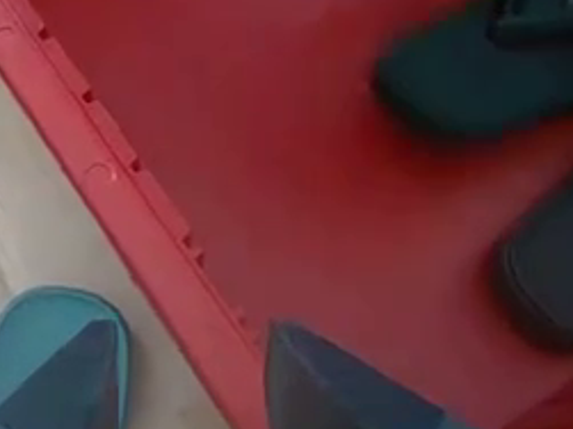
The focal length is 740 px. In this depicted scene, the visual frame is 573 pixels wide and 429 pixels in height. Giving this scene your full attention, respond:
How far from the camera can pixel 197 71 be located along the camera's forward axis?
47.3 centimetres

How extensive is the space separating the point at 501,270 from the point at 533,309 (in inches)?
1.04

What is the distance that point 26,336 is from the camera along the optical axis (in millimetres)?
367

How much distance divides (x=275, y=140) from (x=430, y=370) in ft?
0.524

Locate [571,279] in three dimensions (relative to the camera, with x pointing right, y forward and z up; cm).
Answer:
(14.6, 42.7, -3.4)

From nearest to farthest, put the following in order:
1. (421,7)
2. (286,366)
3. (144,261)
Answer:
(286,366), (144,261), (421,7)

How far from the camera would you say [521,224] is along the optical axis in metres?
0.448

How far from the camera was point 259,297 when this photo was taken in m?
0.427

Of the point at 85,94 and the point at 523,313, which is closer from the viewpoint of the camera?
the point at 85,94

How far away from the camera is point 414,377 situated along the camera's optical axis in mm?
424

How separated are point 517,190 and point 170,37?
0.761ft

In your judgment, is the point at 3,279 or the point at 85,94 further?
the point at 3,279

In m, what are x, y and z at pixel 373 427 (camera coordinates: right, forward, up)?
(0.008, 0.075, -0.021)

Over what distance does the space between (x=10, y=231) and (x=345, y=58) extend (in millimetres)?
239

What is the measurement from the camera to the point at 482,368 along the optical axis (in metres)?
0.430

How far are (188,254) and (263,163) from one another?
0.228 m

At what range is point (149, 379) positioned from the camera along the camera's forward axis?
1.333 ft

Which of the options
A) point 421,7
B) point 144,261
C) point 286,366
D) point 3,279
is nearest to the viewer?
point 286,366

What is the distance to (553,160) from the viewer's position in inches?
19.06

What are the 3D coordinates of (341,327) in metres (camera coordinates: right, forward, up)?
(0.028, 0.428, -0.063)

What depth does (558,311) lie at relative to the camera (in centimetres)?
41.9

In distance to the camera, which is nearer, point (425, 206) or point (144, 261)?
point (144, 261)
